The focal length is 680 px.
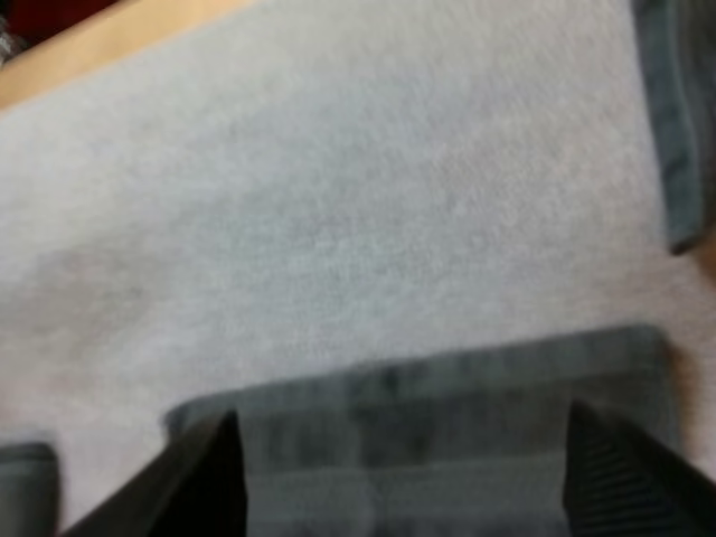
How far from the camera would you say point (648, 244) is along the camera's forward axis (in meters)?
0.29

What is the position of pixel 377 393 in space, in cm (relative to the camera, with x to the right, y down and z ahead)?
(0.6, 6.0, 35.5)

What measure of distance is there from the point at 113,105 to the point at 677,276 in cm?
41.7

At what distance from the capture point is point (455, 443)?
32.7 cm

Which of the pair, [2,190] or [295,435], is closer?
[295,435]

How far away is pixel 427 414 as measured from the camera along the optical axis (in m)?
0.34

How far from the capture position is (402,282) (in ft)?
1.17

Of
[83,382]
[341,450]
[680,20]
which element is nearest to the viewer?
[680,20]

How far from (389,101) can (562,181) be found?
113 millimetres

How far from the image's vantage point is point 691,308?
0.28 metres

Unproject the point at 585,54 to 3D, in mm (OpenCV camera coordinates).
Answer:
(103, -105, 322)

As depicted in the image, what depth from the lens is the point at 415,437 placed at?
1.112 ft

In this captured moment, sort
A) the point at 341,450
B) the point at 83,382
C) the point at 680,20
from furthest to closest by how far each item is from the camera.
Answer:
the point at 83,382 > the point at 341,450 > the point at 680,20

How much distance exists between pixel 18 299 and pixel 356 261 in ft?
1.04

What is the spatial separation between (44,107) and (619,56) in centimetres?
46.2

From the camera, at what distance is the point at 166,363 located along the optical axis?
44.4cm

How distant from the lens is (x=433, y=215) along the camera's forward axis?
354 mm

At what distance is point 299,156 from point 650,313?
0.721ft

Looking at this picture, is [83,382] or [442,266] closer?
[442,266]

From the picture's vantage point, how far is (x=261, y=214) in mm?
420

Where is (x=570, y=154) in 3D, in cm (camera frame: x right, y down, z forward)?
(9.5, -5.8, 31.8)

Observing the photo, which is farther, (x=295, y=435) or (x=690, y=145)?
(x=295, y=435)

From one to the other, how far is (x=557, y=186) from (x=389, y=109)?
0.360 ft
